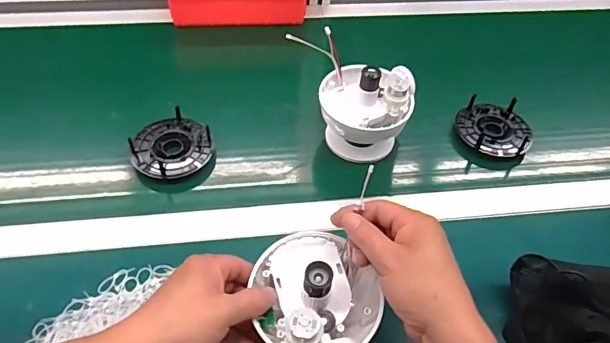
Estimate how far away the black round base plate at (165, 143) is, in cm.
60.8
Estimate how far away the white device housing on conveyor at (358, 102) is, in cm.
61.7
